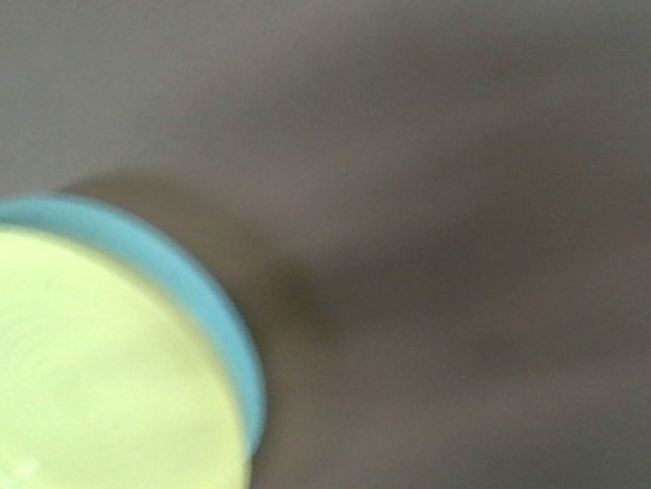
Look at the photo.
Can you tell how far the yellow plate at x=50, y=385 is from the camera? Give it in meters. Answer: Around 0.326 meters.
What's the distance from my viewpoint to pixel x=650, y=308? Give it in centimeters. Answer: Roughly 24.6 centimeters from the viewpoint.
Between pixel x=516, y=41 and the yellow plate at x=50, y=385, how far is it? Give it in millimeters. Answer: Best guess: 262 millimeters.
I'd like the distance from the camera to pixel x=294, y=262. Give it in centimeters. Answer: Maybe 28.8 centimeters.
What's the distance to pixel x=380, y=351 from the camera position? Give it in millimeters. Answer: 292 millimeters, roughly.
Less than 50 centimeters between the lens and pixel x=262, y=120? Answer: Yes
